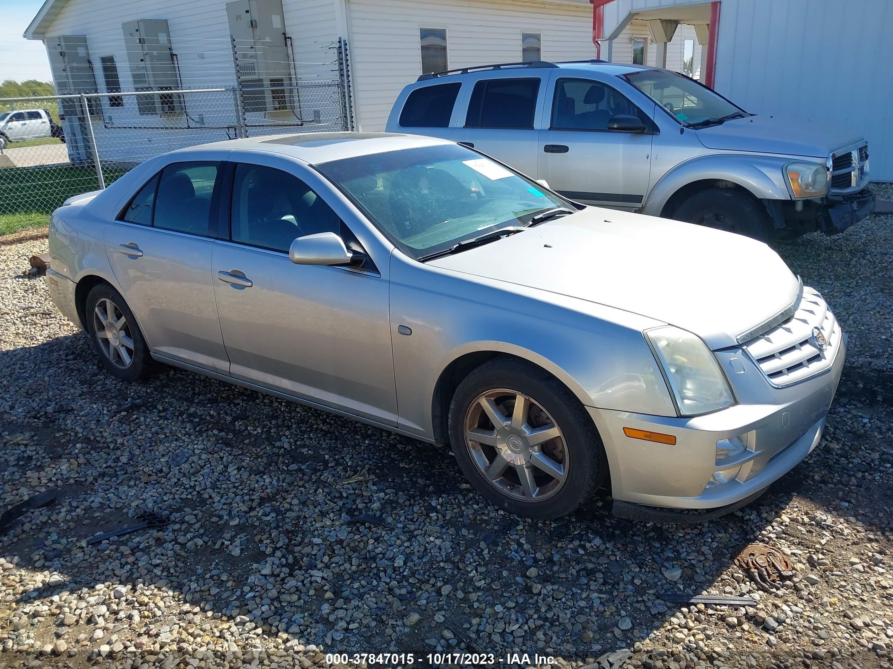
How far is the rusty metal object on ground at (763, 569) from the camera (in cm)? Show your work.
Endpoints: (746, 545), (784, 580)
Real span: about 21.1 cm
Span in the image = sqrt((784 - 746)^2 + (580 - 545)^2) = 52 px
Focal length: about 710 px
Distance = focal length * real span / span in the image = 710 * 21.1 / 52 = 288.1 cm
